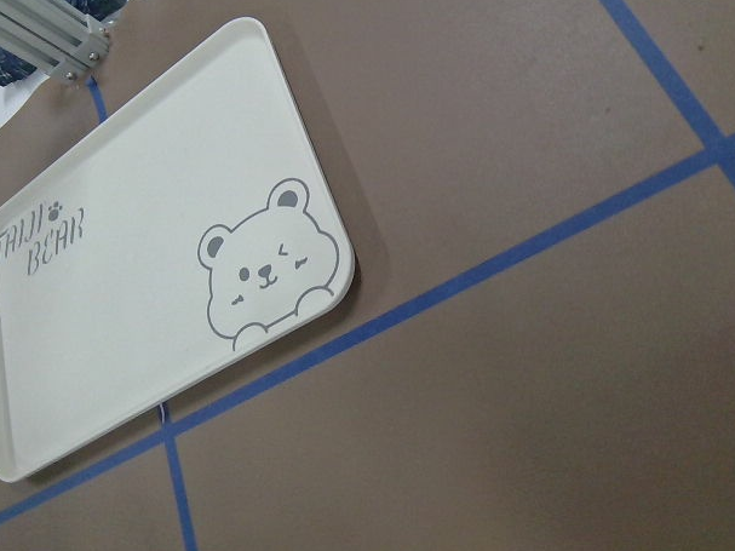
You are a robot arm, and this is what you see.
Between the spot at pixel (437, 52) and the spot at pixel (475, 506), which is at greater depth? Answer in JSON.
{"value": "spot at pixel (437, 52)"}

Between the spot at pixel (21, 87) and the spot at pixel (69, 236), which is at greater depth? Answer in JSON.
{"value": "spot at pixel (21, 87)"}

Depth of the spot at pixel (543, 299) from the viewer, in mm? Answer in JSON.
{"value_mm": 309}

